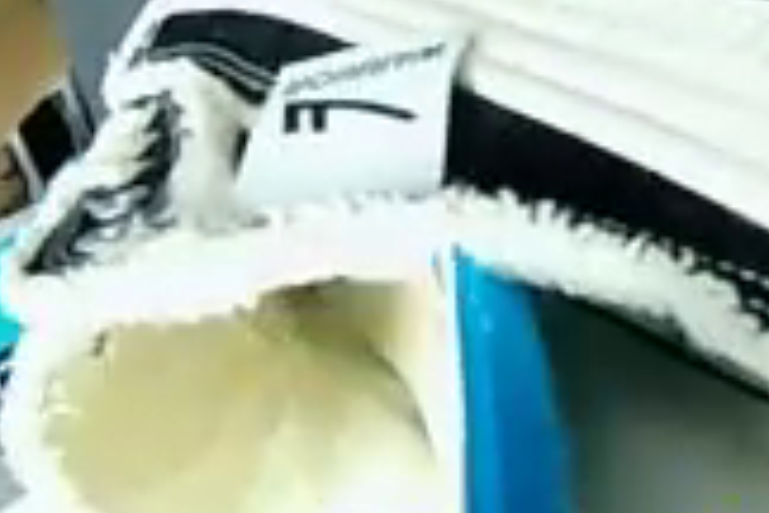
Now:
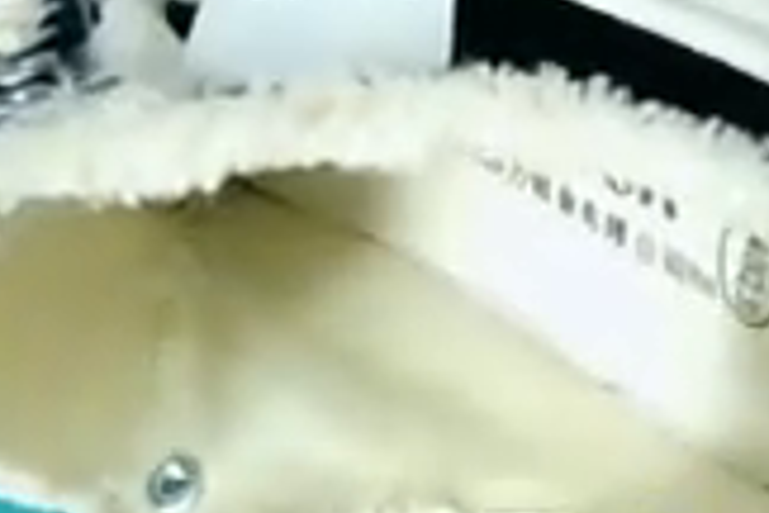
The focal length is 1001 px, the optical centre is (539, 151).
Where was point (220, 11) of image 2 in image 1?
[263, 150]
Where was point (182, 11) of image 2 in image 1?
[241, 146]
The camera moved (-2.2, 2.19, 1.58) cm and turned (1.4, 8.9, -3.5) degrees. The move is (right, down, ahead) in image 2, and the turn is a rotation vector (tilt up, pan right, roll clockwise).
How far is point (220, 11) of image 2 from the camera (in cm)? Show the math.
Same point in image 1: (263, 150)
Lens distortion: too large to triangulate
Depth ≈ 12.7 cm
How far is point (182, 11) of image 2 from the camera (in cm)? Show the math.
Same point in image 1: (241, 146)
Lens distortion: too large to triangulate
Depth ≈ 14.3 cm
